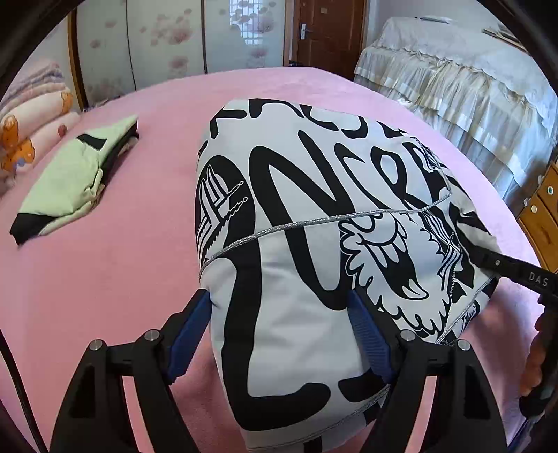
[request] What's the range from the camera to the point at (256,384), in centimetres? Round it. Return JSON.
[reply] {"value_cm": 8}
[request] How far away does the point at (260,313) sit from the point where this was shot, in centimetres? Round it. Return JSON.
[reply] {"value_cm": 10}
[request] Along the viewing direction, how far away is the point at (248,184), in centimetres? Round it. Return JSON.
[reply] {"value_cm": 13}
[request] What distance separates the point at (367,139) from the camera, in centimetres? Round it. Return JSON.
[reply] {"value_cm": 19}
